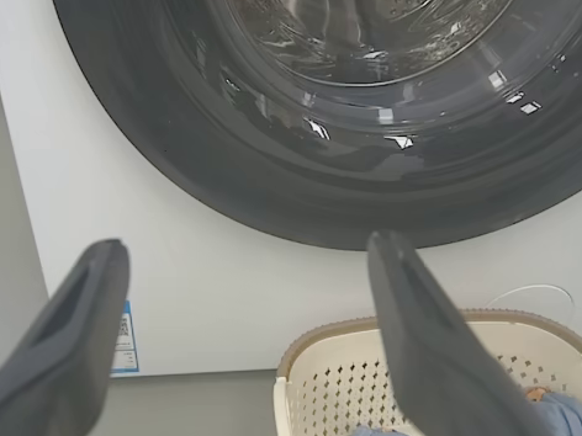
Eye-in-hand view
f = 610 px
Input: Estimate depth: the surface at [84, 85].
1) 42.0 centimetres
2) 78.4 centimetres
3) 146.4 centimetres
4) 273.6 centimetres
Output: 1
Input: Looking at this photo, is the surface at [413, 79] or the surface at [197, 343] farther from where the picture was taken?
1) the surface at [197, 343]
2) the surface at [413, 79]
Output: 1
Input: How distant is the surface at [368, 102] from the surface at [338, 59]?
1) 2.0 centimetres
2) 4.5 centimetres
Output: 2
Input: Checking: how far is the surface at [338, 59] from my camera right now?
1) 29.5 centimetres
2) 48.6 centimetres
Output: 2
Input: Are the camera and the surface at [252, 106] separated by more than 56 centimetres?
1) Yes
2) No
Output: 2
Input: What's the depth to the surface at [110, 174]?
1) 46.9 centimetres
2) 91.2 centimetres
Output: 1
